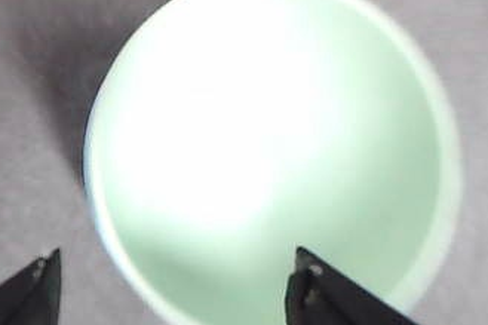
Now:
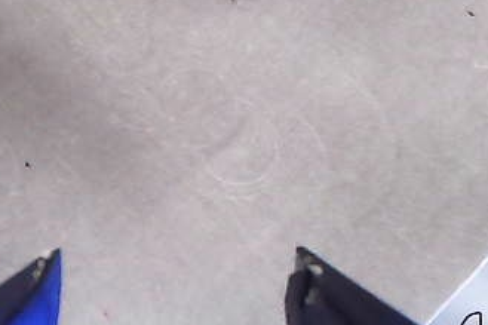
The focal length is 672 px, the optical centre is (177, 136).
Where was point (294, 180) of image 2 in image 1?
hidden
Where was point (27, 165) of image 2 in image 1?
out of view
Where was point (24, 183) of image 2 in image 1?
out of view
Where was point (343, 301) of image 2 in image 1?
on the gripper
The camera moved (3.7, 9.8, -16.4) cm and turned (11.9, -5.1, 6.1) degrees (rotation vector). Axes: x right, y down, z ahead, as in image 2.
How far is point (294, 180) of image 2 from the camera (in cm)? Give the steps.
In image 1: hidden, so can't triangulate
Depth ≈ 46.6 cm
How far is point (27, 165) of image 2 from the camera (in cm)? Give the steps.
In image 1: out of view, so can't triangulate
Depth ≈ 45.3 cm
